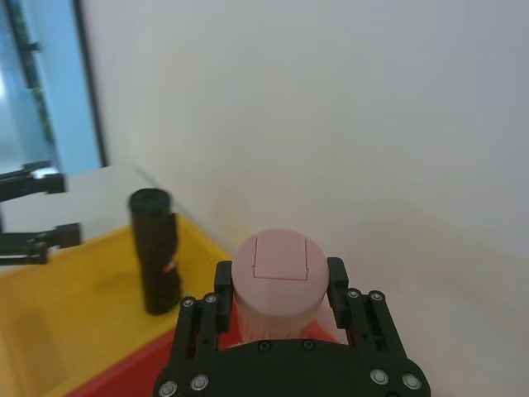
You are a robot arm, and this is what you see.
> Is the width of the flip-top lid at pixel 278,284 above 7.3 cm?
No
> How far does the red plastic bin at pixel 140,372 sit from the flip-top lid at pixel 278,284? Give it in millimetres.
Approximately 195 mm
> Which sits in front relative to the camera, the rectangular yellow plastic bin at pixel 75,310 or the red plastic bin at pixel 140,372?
The red plastic bin
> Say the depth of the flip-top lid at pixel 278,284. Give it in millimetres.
Approximately 153 mm
